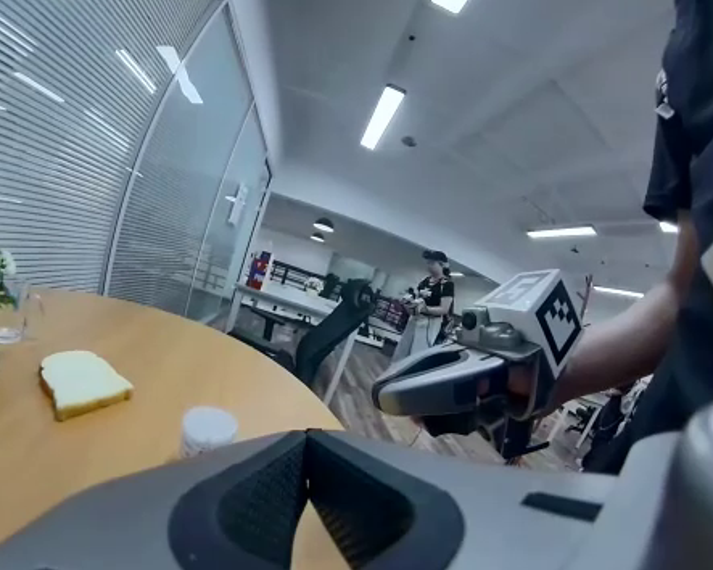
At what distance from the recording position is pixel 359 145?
3693 mm

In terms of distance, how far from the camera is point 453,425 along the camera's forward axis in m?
0.218

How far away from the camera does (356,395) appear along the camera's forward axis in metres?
2.309

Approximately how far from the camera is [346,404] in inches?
79.62

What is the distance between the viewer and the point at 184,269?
5.413 ft

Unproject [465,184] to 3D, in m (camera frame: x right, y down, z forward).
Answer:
(1.983, -1.783, 4.189)

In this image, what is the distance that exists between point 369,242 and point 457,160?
80.97 inches

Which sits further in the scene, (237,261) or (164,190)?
(237,261)

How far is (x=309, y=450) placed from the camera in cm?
9.2

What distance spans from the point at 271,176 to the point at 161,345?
3753mm

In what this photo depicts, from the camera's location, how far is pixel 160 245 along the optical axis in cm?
122.6

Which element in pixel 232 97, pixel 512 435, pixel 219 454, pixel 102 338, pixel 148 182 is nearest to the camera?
pixel 219 454

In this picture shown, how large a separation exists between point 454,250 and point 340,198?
7.289 feet

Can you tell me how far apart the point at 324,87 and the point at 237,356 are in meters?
3.429

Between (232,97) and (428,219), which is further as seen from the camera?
(428,219)

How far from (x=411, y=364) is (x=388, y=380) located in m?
0.035

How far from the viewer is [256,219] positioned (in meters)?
3.541

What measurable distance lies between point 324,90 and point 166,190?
259.7cm

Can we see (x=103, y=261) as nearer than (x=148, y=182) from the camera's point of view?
Yes

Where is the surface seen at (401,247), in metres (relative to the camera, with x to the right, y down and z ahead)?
(0.867, -0.722, 4.707)

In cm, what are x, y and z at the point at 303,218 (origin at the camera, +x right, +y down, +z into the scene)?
(-95.7, -126.4, 438.8)

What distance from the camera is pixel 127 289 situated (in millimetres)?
980

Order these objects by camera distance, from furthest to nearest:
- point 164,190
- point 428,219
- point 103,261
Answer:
point 428,219
point 164,190
point 103,261
